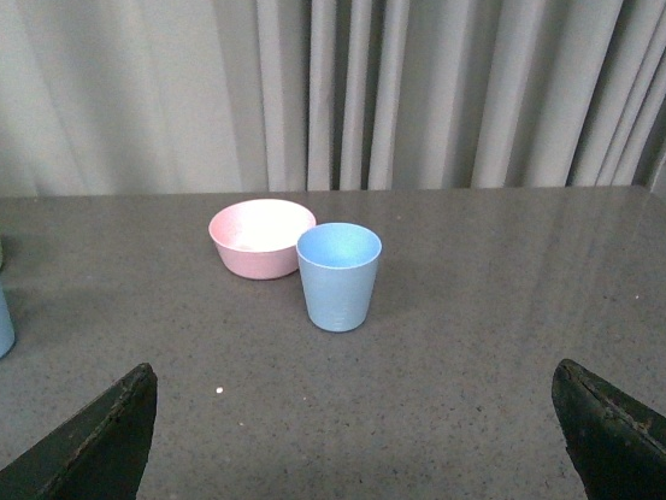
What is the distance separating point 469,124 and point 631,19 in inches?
8.60

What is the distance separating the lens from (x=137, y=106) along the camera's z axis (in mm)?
660

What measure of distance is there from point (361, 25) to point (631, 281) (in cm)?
42.9

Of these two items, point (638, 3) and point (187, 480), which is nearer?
point (187, 480)

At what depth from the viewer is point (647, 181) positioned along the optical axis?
739 millimetres

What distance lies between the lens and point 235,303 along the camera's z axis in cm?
49.0

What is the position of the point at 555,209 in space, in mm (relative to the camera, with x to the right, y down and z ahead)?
(312, -57, 685)

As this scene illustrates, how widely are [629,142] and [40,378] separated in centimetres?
78.0

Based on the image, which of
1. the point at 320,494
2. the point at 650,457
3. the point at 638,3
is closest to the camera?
the point at 650,457

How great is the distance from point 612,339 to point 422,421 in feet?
0.701

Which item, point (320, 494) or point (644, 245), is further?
point (644, 245)

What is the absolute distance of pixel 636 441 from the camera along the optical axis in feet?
0.253

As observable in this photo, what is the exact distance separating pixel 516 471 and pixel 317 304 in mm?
206

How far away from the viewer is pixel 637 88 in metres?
0.639

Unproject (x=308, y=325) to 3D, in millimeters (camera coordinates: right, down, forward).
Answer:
(-23, 73, 459)

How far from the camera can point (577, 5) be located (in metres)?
0.599

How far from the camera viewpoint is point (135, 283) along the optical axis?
0.519m

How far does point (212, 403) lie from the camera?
1.236 feet

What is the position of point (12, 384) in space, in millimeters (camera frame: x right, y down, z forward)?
(-272, 115, 389)

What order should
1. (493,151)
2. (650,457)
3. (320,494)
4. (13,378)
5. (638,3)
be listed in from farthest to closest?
(493,151), (638,3), (13,378), (320,494), (650,457)

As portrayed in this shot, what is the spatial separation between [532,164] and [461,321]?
363 millimetres

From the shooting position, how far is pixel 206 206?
681 mm
